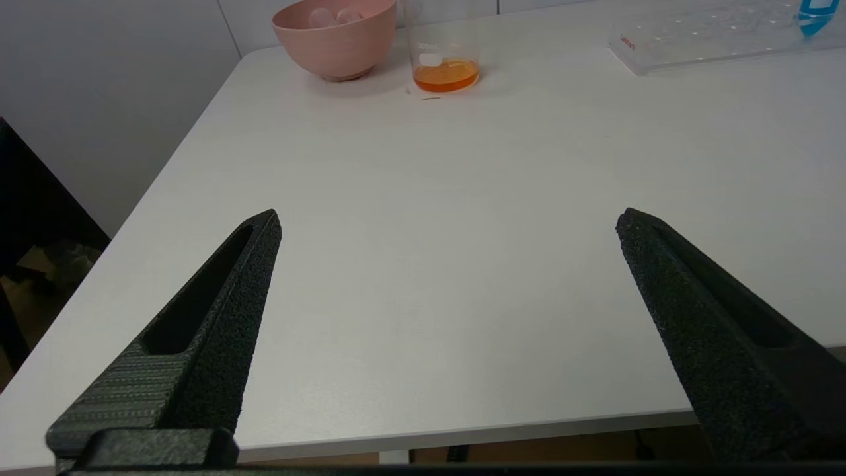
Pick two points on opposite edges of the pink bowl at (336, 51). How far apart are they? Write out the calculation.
True span ≈ 12.7 cm
Edges: (279, 40), (392, 40)
Span in the image = 392 - 279 = 113 px
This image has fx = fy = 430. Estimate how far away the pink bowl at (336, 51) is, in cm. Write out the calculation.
Distance from the camera = focal length · true span / span in the image = 430 · 12.7 / 113 = 48.3 cm
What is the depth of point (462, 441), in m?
0.214
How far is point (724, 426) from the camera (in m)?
0.077
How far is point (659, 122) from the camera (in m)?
0.368
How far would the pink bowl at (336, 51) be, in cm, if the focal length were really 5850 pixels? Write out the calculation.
Distance from the camera = focal length · true span / span in the image = 5850 · 12.7 / 113 = 657.5 cm
